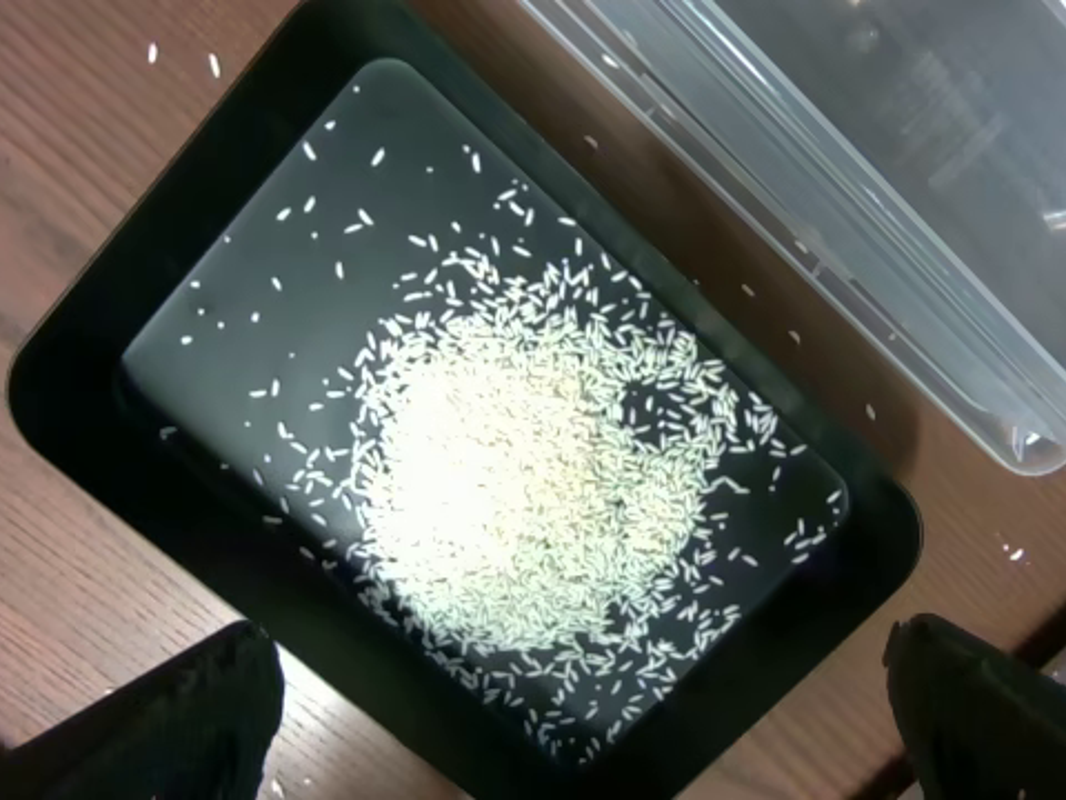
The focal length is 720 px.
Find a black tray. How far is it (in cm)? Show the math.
Location: (87, 421)
Edge pixels: (165, 174), (743, 729)
Apparent size = sqrt((743 - 165)^2 + (729 - 174)^2) = 801 px
True size ≈ 27.9 cm
Distance = focal length * true size / apparent size = 720 * 27.9 / 801 = 25.1 cm
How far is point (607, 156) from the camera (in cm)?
26.0
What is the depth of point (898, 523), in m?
0.259
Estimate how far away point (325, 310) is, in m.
0.266
